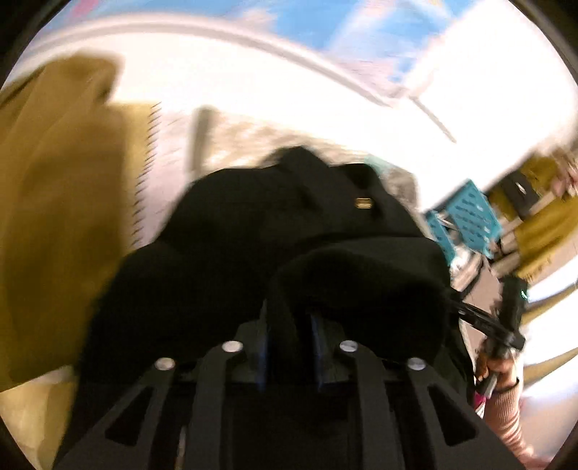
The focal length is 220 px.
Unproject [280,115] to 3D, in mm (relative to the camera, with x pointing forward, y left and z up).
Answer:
(268, 7, 179)

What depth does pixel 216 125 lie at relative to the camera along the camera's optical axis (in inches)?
9.26

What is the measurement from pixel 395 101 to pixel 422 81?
64 millimetres

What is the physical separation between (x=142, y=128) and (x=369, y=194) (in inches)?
11.56

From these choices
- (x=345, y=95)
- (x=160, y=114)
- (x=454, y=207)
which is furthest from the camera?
(x=454, y=207)

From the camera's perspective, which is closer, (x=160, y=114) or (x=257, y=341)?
(x=257, y=341)

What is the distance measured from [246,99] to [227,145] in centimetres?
6.5

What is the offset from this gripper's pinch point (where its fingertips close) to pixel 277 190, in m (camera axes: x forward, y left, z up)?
(0.093, 0.009, 0.091)

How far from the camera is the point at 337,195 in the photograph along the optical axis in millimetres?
254

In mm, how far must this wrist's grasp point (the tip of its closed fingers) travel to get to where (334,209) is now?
143

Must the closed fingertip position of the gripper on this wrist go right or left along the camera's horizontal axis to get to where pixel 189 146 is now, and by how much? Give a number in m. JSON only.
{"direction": "left", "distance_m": 0.115}

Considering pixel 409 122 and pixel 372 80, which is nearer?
pixel 372 80

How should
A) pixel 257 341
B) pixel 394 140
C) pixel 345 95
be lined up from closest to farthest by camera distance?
pixel 257 341, pixel 345 95, pixel 394 140

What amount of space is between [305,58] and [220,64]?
99 millimetres

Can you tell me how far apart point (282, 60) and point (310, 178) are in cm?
15.3

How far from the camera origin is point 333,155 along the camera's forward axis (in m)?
0.338

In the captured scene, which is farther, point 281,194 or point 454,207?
point 454,207

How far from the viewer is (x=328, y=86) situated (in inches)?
9.50

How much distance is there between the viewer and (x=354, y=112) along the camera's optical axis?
0.959ft

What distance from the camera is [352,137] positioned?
341 millimetres

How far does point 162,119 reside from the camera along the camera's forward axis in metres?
0.199

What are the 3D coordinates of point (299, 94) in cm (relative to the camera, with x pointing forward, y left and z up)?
(24.5, -1.8, 20.0)

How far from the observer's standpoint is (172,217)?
173mm

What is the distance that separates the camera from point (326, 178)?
261mm

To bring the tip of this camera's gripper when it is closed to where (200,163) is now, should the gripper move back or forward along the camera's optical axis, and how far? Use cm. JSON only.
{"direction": "forward", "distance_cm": 10.1}

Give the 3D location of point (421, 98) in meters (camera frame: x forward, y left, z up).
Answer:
(0.267, -0.233, 0.253)

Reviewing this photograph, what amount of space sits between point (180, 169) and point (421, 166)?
54.2 cm
